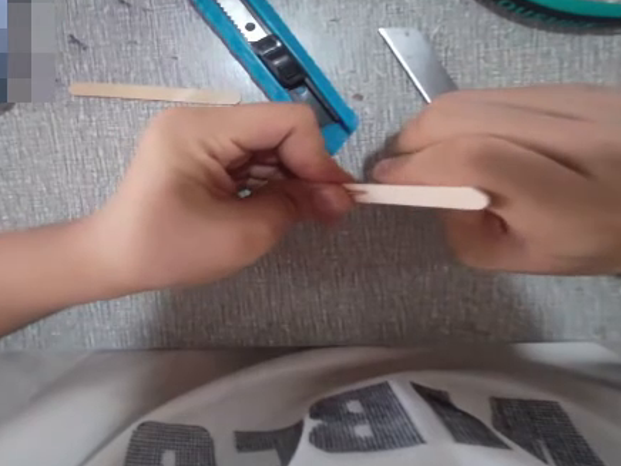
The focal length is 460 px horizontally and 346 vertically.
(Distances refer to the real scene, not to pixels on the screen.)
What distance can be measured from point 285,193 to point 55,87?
15.2cm

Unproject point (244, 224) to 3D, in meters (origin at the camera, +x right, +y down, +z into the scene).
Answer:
(-0.023, -0.004, 0.156)

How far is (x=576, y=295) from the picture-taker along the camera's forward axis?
27.6cm

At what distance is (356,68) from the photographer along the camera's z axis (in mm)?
224

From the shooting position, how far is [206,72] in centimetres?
21.6

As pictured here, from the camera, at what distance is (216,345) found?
268 mm

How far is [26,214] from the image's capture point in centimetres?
23.3

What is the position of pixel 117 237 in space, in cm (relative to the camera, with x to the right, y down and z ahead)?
(-7.1, 0.3, 15.9)

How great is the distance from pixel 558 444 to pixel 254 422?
0.394 feet

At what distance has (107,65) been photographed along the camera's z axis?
21.0 cm

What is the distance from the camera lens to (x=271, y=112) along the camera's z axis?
5.96 inches

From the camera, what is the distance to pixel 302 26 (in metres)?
0.214

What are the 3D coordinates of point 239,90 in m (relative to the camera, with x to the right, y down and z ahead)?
(-0.036, -0.096, 0.221)

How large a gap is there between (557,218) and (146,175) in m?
0.125

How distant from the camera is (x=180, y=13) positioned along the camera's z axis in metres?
0.205

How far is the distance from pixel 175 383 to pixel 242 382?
46 mm
